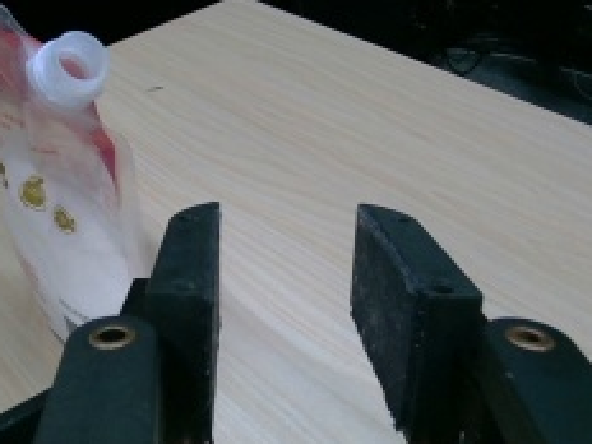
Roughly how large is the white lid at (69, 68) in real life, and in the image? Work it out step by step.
True size ≈ 2.0 cm
Endpoints: (45, 44), (97, 96)
Apparent size = √((97 - 45)² + (96 - 44)²) = 74 px
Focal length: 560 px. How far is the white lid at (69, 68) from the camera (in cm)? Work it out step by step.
Distance from the camera = focal length × true size / apparent size = 560 × 2.0 / 74 = 15.1 cm
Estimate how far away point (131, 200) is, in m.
0.212
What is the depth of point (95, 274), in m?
0.238
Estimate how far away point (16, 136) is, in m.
0.230
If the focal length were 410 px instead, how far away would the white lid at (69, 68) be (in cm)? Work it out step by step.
Distance from the camera = focal length × true size / apparent size = 410 × 2.0 / 74 = 11.1 cm
